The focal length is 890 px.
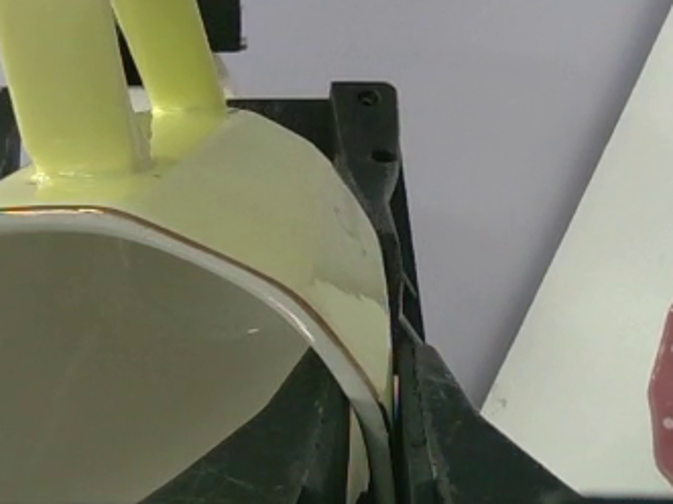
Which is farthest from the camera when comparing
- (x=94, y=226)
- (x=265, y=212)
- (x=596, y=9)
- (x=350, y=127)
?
(x=596, y=9)

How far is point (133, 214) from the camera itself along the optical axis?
0.112 m

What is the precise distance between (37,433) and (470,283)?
2.199 feet

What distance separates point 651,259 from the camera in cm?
65.9

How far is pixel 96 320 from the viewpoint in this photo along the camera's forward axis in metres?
0.163

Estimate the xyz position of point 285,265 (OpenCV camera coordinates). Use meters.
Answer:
(-0.007, 0.002, 0.121)

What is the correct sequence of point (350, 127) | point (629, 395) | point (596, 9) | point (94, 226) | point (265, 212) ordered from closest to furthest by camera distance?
1. point (94, 226)
2. point (265, 212)
3. point (350, 127)
4. point (629, 395)
5. point (596, 9)

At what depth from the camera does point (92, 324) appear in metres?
0.163

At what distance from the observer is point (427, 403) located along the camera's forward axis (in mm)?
110

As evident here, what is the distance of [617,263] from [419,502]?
651 millimetres

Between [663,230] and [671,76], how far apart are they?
154 millimetres

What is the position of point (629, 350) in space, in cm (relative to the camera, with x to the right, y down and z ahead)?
(21.8, 7.3, 64.2)

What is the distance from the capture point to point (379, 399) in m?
0.117

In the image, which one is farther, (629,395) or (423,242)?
(423,242)

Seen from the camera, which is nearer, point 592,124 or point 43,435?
point 43,435

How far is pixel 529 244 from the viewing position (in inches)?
31.81

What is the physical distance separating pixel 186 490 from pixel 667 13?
0.802m

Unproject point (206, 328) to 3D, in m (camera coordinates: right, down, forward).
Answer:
(-0.025, 0.015, 0.174)

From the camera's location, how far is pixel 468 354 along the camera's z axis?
2.692ft

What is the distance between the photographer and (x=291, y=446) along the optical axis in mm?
97

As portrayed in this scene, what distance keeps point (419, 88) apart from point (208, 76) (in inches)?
23.69

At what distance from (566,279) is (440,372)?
25.96 inches

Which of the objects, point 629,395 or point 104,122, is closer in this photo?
point 104,122
